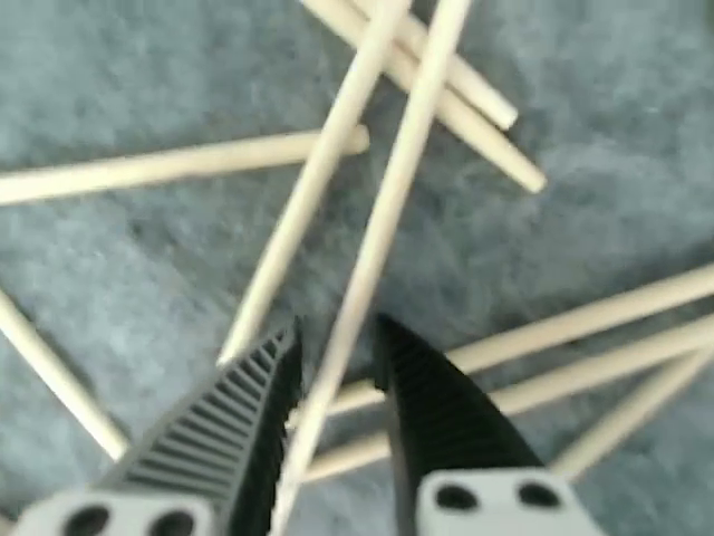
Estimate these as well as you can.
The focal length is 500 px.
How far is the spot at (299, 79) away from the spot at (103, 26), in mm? Roughly 47 mm in a straight line.
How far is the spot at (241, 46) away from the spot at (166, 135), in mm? Roughly 28 mm in a straight line.
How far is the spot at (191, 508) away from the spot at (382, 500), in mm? Roughly 81 mm in a straight line.
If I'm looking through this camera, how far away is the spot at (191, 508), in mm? It's about 74 mm away.
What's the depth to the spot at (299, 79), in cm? Somewhere near 11.5 cm.
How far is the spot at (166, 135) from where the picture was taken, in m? The spot at (166, 135) sits about 0.121 m away.
